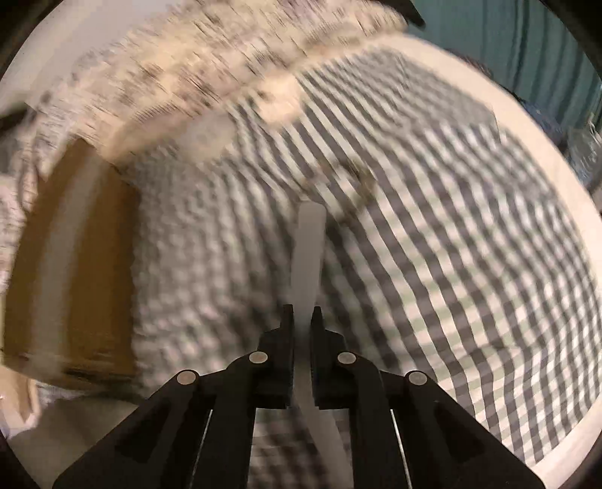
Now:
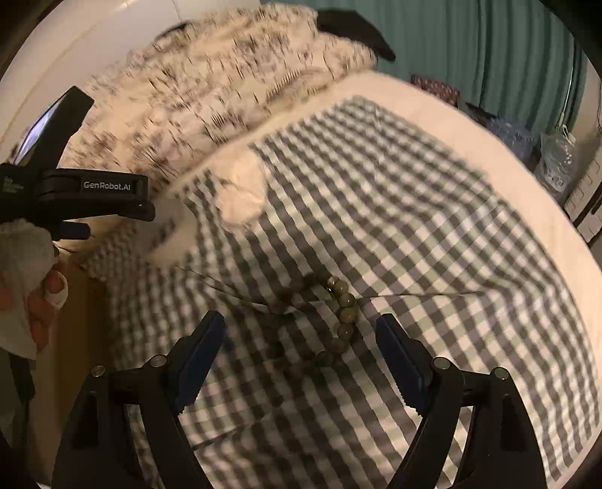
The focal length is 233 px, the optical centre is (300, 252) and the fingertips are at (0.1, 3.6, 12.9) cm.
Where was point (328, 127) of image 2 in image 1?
[356, 65]
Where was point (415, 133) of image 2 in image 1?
[430, 72]
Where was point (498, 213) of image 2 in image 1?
[499, 135]
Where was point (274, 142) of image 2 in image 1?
[308, 72]
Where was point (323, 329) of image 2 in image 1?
[343, 198]
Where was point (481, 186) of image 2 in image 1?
[485, 113]
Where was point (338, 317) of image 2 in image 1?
[357, 190]
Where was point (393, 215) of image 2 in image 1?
[409, 125]
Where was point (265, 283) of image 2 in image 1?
[294, 166]
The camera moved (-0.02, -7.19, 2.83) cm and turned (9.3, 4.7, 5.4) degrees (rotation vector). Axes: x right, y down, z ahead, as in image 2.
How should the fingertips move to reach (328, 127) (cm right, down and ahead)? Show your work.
Same point in image 1: (356, 65)
Lens distortion: too large to triangulate
Estimated depth ~ 26.9 cm
Right of the camera ~ 3.6 cm
Down from the camera ~ -16.2 cm
Offset = (right, down, depth) - fingertips = (3.6, -16.2, 26.9) - (0.1, 3.6, 12.9) = (3.5, -19.8, 14.0) cm
Between the fingers? no
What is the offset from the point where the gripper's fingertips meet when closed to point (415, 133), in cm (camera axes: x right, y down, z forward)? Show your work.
Same point in image 1: (430, 72)
Lens distortion: too large to triangulate
Estimated depth ~ 21.1 cm
Right of the camera ~ 12.8 cm
Down from the camera ~ -13.2 cm
Offset = (right, down, depth) - fingertips = (12.8, -13.2, 21.1) - (0.1, 3.6, 12.9) = (12.7, -16.8, 8.2) cm
Between the fingers? no
